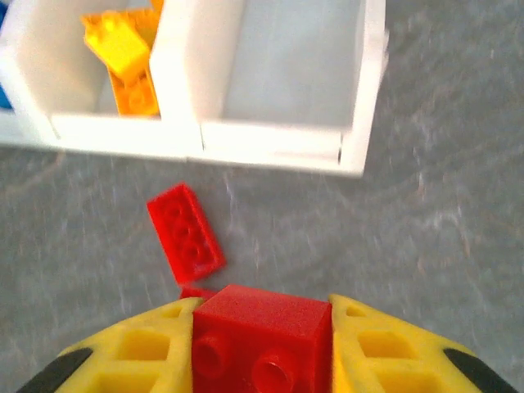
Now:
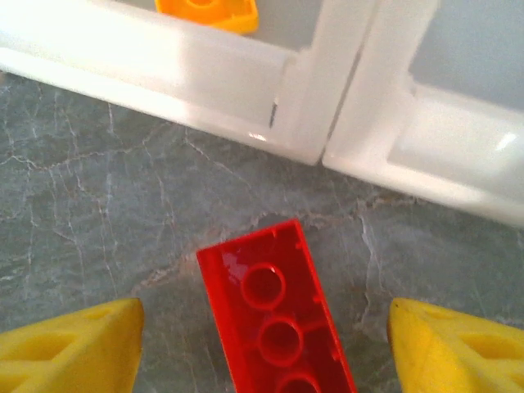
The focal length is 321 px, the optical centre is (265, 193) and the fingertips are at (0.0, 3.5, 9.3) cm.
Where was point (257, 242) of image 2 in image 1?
[170, 196]
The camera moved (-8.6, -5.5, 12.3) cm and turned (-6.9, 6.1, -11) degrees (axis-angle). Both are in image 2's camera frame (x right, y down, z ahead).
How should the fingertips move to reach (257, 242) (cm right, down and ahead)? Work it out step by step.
Match in image 1: (170, 196)
Lens distortion: small
Corrected for the turn = (170, 196) rotated by (6.9, -6.1, 11) degrees = (136, 134)
Disparity in x = 136 - 257 = -121 px
Pixels from centre = 136 - 265 = -129 px
Depth = (focal length * move right - pixels from centre * move ahead) / disparity = (321 * (-8.6) - (-129) * 12.3) / (-121) = (-2760.6 - (-1586.7)) / (-121) = -1173.9 / (-121) = 9.7 cm
Right of the camera = (x - centre x) * depth / focal length = (257 - 265) * 9.7 / 321 = -0.2 cm
Down from the camera = (y - centre y) * depth / focal length = (242 - 193) * 9.7 / 321 = 1.5 cm
From the fingertips = (right, down, depth) - fingertips = (-0.2, 1.5, 9.7) - (0.0, 3.5, 9.3) = (-0.2, -2.0, 0.4) cm
Would the fingertips close on that exact spot? maybe
